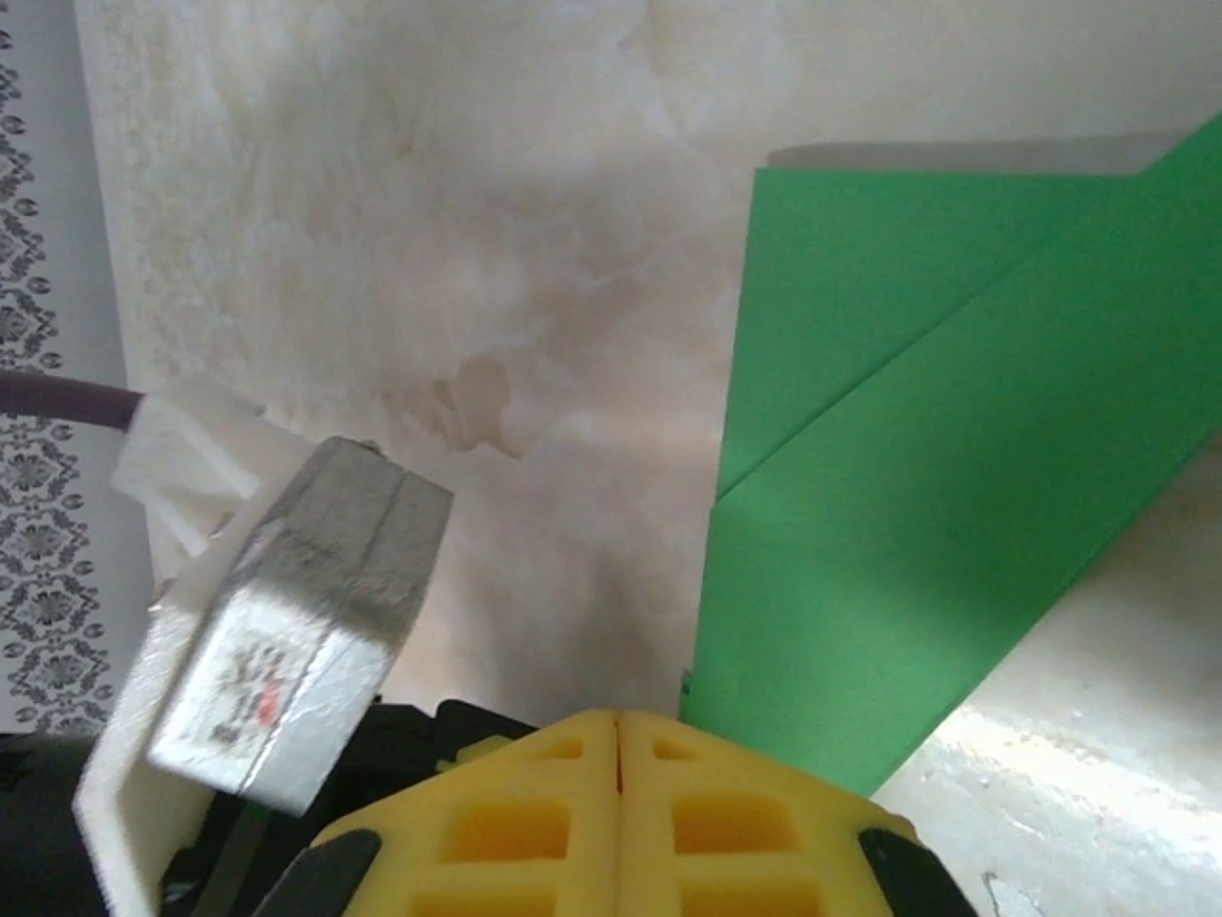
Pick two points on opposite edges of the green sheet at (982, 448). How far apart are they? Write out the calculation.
Real span ≈ 3.7 cm
Opposite edges: (891, 360), (1093, 555)
Span in pixels = √((1093 - 891)² + (555 - 360)²) = 281 px
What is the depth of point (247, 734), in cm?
9.9
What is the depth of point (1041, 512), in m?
0.098
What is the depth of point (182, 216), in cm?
40.0
